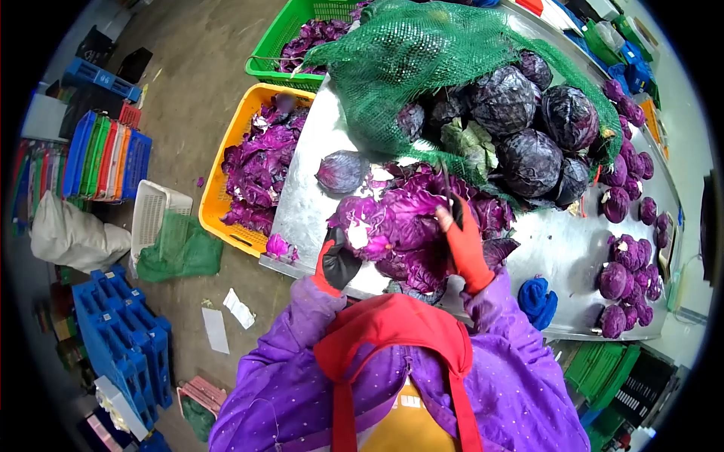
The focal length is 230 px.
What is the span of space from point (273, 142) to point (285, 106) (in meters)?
0.145

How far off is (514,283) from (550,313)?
0.143 m

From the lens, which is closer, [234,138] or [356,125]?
[356,125]

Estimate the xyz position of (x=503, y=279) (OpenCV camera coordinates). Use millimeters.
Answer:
(214, 80, 306)

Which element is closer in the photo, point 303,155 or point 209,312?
point 303,155

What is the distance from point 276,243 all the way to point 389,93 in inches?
14.74

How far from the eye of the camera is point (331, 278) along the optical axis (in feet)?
1.229

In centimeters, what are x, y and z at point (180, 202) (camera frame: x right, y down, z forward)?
(-110.8, -15.2, 107.0)

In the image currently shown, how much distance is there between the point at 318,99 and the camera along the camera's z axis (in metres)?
0.471

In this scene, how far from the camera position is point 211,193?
71.7 centimetres

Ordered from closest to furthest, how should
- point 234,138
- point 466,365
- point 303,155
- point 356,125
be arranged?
1. point 466,365
2. point 356,125
3. point 303,155
4. point 234,138

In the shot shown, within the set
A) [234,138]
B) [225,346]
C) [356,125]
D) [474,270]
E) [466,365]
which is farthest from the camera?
[225,346]

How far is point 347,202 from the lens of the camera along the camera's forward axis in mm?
358

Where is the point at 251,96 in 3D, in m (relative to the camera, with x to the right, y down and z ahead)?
(-0.421, -0.490, 0.691)

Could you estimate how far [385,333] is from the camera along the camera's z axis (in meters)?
0.220

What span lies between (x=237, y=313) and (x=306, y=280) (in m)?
1.168

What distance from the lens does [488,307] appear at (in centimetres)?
30.1

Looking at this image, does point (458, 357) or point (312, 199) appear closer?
point (458, 357)

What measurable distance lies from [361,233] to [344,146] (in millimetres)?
239

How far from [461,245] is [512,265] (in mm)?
271

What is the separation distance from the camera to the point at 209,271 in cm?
117.4

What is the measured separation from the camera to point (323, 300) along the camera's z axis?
0.350 meters

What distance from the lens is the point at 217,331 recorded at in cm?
118.1
